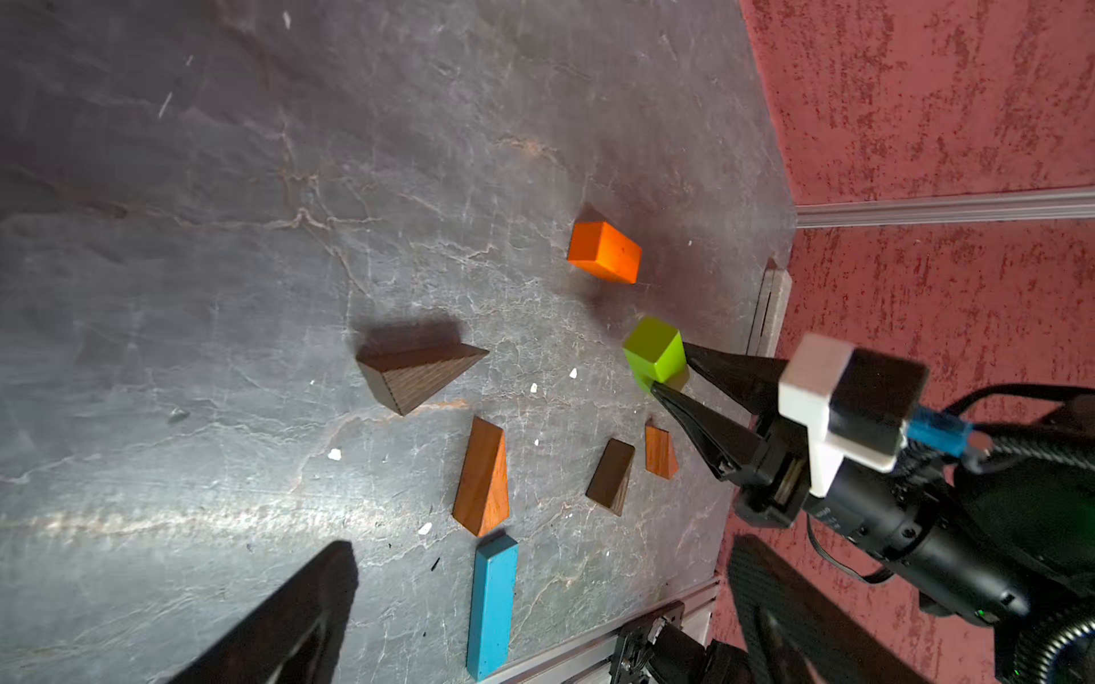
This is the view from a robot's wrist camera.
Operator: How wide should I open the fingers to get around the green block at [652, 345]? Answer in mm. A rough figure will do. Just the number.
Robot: 39
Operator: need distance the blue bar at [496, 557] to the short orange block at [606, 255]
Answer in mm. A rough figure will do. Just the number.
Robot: 221
